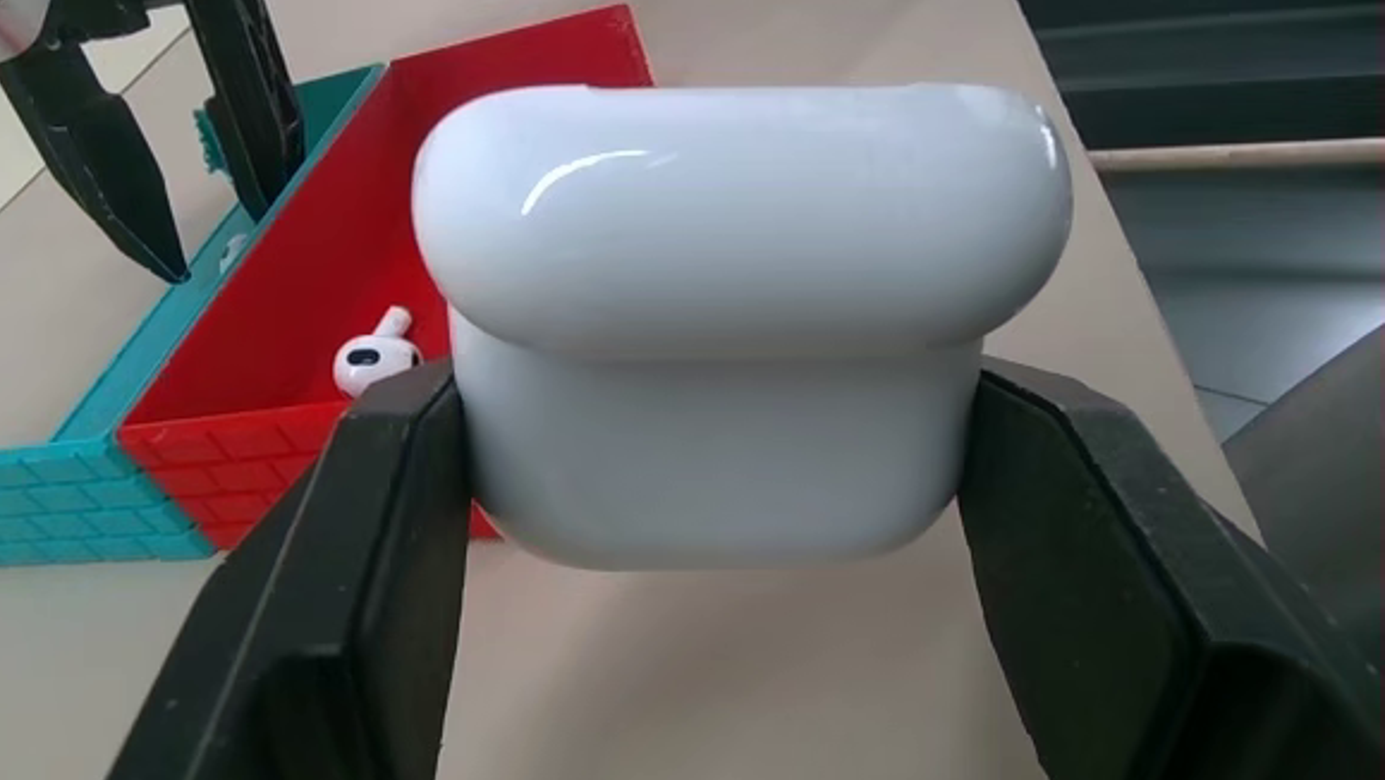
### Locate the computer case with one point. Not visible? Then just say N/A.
N/A

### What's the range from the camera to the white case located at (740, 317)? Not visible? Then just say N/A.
7.3 cm.

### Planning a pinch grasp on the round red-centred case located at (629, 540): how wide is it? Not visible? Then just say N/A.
N/A

